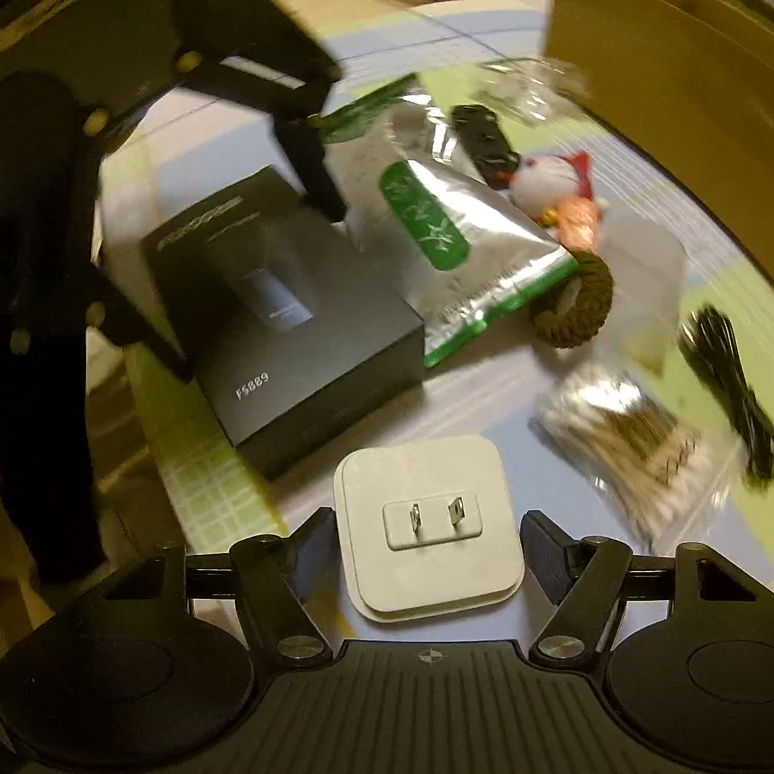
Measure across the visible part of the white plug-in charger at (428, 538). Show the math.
Physical size: about 5.3 cm
Edge pixels: (413, 443), (441, 613)
Apparent size = sqrt((441 - 413)^2 + (613 - 443)^2) = 172 px
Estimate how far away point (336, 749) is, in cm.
3.9
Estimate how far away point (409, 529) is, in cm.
12.5
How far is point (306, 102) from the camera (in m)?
0.146
